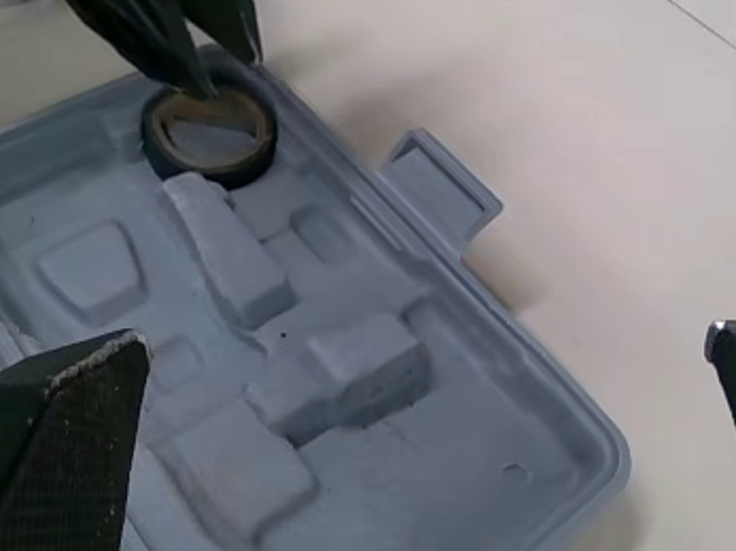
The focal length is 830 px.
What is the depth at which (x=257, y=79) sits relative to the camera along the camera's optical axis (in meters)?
0.286

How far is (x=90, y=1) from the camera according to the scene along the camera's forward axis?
236 mm

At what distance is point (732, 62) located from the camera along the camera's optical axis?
345 mm

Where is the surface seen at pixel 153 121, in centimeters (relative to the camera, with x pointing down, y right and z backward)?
(-5.1, -7.1, -27.5)

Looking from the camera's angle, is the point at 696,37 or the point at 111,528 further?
the point at 696,37

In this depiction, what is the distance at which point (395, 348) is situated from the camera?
0.230 meters

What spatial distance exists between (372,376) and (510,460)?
4.4cm

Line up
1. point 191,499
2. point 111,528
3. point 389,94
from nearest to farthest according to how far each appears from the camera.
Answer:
1. point 111,528
2. point 191,499
3. point 389,94

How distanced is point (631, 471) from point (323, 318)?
97 millimetres

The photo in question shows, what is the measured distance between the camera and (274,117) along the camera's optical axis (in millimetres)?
282

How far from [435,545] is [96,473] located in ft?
0.469

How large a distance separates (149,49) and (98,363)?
174 millimetres

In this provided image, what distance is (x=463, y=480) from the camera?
221mm

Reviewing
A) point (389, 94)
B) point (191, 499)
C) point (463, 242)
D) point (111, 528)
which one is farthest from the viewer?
point (389, 94)

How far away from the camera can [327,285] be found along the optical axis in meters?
0.249

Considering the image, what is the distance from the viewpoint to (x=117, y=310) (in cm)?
24.0

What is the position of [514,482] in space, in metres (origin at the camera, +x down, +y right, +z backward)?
(0.055, 0.039, -0.220)

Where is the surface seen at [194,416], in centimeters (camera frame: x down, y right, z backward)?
(3.8, -4.7, -22.4)

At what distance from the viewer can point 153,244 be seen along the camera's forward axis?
0.838 ft

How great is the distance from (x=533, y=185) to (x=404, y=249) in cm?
6.6

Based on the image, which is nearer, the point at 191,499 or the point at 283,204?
the point at 191,499

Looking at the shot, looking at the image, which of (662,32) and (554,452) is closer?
(554,452)

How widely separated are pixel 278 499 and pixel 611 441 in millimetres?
87
